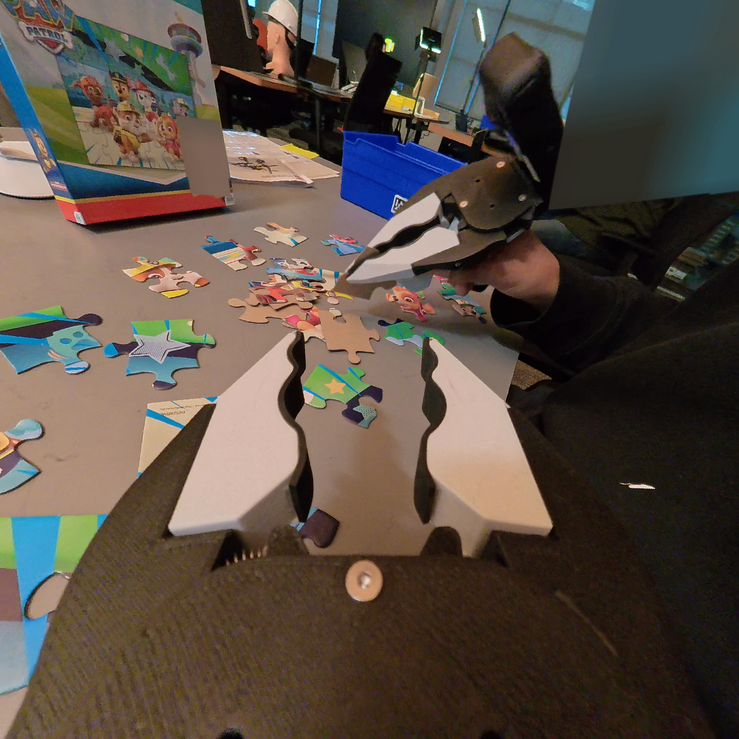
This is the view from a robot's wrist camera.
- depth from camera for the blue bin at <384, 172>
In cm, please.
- 53.1 cm
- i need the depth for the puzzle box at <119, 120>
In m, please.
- 0.297 m
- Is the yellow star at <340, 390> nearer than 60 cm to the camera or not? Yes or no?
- Yes
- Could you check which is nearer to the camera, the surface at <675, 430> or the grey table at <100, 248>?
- The surface at <675, 430>
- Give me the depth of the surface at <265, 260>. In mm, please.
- 360 mm
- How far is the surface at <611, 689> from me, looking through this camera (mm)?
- 40 mm
